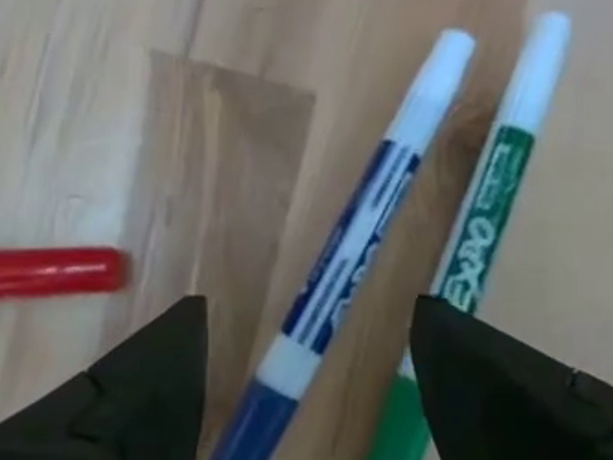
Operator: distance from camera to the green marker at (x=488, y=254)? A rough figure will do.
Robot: The green marker at (x=488, y=254) sits about 13 cm away.
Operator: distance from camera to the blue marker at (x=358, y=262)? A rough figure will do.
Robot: The blue marker at (x=358, y=262) sits about 13 cm away.
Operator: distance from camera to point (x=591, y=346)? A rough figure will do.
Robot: Point (x=591, y=346) sits about 14 cm away.
